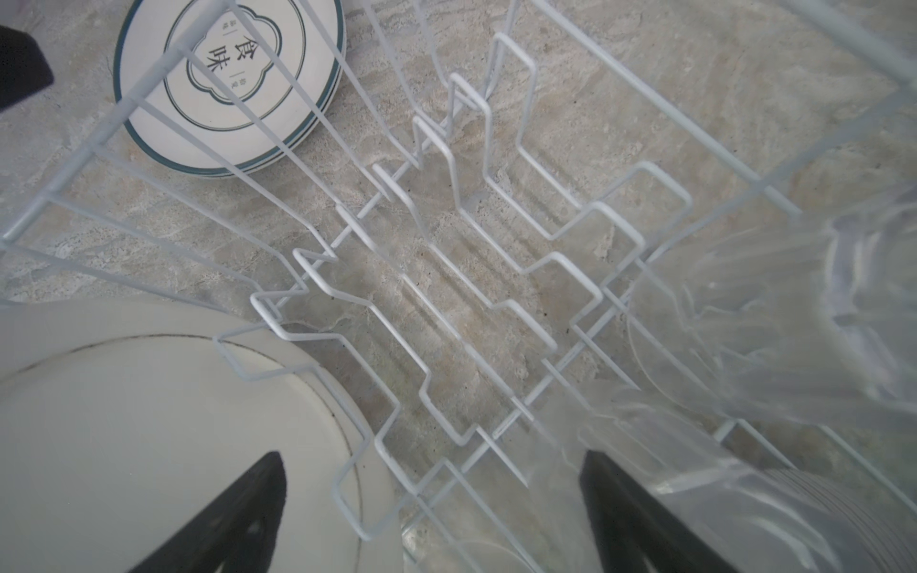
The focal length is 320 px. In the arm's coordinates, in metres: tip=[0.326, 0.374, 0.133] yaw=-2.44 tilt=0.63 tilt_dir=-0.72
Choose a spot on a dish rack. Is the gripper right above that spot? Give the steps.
Dish rack: at (450, 480)
Where the gripper would land: (449, 399)
Error right in the picture ≈ 0.000 m
Error up in the picture ≈ -0.046 m
Picture right, in the arm's axes = (cos(yaw), sin(yaw)) = (cos(-2.44), sin(-2.44)) = (-0.764, -0.645)
Picture up, in the arm's axes = (-sin(yaw), cos(yaw)) = (0.645, -0.764)
Move = error right × picture right + error up × picture up = 0.000 × (-0.764, -0.645) + (-0.046) × (0.645, -0.764) = (-0.030, 0.035) m
Target = tip + move = (0.326, 0.374) + (-0.030, 0.035) = (0.296, 0.409) m
Distance to move = √((-0.030)² + 0.035²) = 0.046 m
Lined up (within 0.02 m)? 0.046 ≥ 0.02, so no
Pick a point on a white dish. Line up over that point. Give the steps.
White dish: at (189, 98)
Where the gripper would land: (449, 399)
Error right in the picture ≈ -0.194 m
Error up in the picture ≈ 0.209 m
Picture right, in the arm's axes = (cos(yaw), sin(yaw)) = (cos(-2.44), sin(-2.44)) = (-0.764, -0.645)
Picture up, in the arm's axes = (-sin(yaw), cos(yaw)) = (0.645, -0.764)
Move = error right × picture right + error up × picture up = -0.194 × (-0.764, -0.645) + 0.209 × (0.645, -0.764) = (0.283, -0.035) m
Target = tip + move = (0.326, 0.374) + (0.283, -0.035) = (0.609, 0.339) m
Distance to move = √(0.283² + (-0.035)²) = 0.285 m
Already lined up (within 0.02 m)? 0.285 ≥ 0.02, so no
